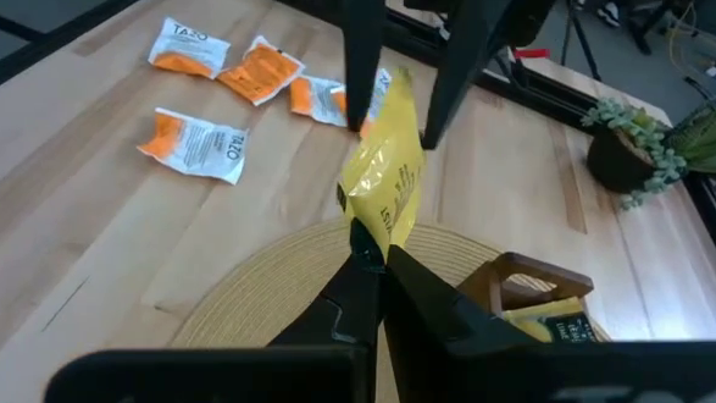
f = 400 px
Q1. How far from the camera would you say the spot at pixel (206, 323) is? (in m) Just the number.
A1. 0.24

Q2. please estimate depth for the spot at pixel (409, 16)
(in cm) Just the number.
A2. 55

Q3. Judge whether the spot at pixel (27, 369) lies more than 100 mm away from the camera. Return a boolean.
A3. true

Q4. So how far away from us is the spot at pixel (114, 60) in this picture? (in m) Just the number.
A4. 0.36

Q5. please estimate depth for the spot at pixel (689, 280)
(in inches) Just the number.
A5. 17

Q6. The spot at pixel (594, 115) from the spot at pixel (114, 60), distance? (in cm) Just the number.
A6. 54

